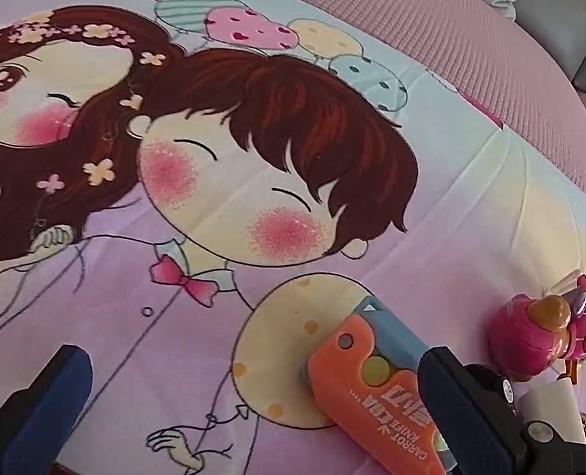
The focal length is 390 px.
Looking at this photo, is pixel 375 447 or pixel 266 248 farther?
pixel 266 248

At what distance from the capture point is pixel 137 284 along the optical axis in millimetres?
131

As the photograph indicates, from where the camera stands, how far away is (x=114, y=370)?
0.113 meters

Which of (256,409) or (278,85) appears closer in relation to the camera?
(256,409)

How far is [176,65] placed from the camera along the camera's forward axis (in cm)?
18.5

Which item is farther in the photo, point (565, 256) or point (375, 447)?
point (565, 256)

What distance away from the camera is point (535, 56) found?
1.598 ft

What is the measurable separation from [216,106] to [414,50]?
0.241m

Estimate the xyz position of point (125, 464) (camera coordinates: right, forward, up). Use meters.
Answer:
(-0.051, 0.098, -0.072)

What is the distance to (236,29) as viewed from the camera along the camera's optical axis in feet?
0.727

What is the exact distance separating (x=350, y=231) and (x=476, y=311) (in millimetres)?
75

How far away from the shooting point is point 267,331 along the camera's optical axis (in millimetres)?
139

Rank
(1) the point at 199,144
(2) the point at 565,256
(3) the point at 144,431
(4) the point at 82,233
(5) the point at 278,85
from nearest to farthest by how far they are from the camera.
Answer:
(3) the point at 144,431 → (4) the point at 82,233 → (1) the point at 199,144 → (5) the point at 278,85 → (2) the point at 565,256

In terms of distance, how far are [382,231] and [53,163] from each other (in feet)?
0.487

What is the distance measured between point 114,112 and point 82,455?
0.470ft

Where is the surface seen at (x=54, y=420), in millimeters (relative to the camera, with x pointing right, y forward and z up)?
(-59, 76, -47)

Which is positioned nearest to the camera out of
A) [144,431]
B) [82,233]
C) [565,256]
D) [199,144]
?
[144,431]

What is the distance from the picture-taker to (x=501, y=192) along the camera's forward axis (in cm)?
22.8

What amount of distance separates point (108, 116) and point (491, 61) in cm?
41.3

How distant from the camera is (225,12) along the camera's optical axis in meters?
0.231

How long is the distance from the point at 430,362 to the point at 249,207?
0.305 ft

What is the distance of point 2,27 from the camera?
0.162 meters

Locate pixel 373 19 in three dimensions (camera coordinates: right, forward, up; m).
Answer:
(0.084, 0.332, 0.212)
